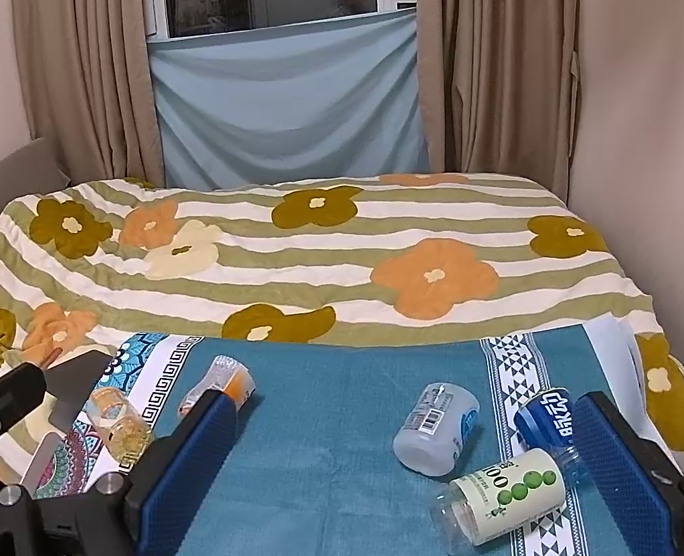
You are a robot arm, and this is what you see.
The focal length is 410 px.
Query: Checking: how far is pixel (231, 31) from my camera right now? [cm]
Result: Approx. 136.3 cm.
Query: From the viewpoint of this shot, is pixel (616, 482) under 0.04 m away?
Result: No.
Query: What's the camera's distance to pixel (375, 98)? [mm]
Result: Approx. 1478 mm.
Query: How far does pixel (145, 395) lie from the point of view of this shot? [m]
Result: Approx. 0.477 m.
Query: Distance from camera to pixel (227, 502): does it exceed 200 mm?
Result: Yes.
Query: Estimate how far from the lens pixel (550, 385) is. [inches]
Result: Approx. 16.3 in.
